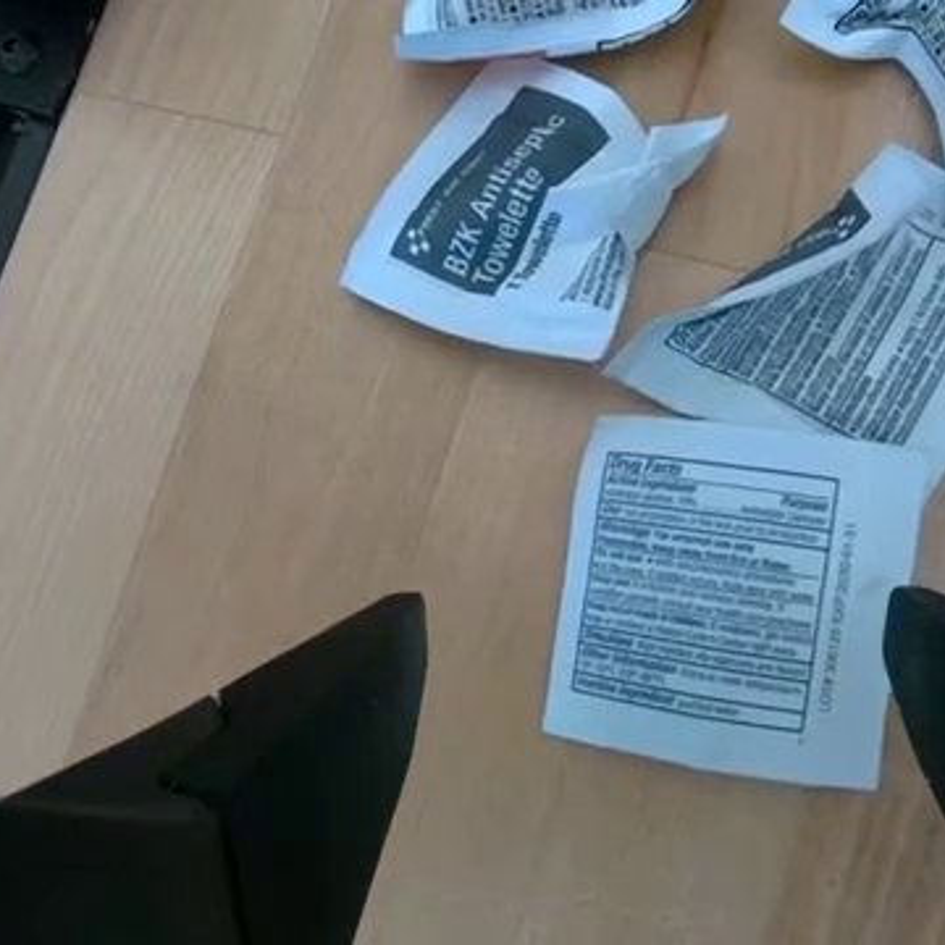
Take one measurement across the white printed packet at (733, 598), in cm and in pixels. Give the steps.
Physical span ~ 5.0 cm
Opposite edges: (706, 770), (760, 430)
Apparent span = sqrt((760 - 706)**2 + (770 - 430)**2) = 344 px
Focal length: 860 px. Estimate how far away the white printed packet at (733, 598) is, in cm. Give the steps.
Distance = focal length * physical span / apparent span = 860 * 5.0 / 344 = 12.5 cm
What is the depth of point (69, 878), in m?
0.044
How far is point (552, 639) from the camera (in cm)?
13.0
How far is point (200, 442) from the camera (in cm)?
14.3
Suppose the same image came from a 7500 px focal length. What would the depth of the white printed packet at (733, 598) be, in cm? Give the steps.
Distance = focal length * physical span / apparent span = 7500 * 5.0 / 344 = 109.0 cm
